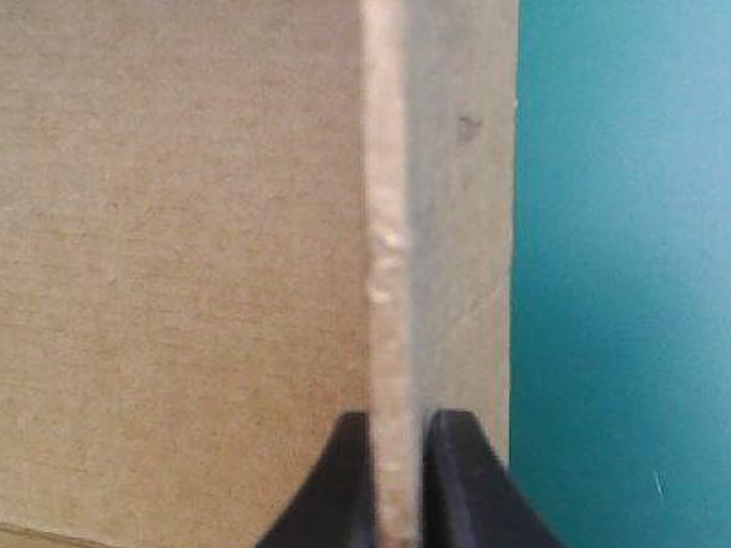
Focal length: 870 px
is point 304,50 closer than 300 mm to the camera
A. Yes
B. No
A
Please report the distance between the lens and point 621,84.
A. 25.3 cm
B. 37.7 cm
B
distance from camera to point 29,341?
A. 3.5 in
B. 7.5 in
B
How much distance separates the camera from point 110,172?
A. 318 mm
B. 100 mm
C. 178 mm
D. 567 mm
C
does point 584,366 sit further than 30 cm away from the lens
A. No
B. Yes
B
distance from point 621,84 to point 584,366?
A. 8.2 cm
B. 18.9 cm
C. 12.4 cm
C
